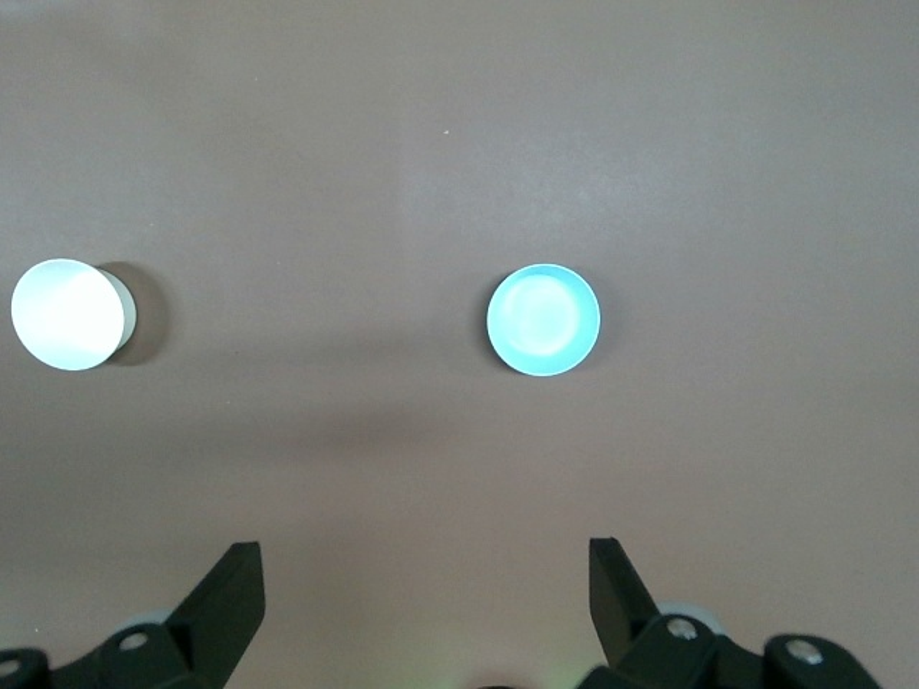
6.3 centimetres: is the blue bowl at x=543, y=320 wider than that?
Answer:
Yes.
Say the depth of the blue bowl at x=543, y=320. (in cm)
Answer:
63.1
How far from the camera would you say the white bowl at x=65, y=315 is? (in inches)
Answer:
23.5
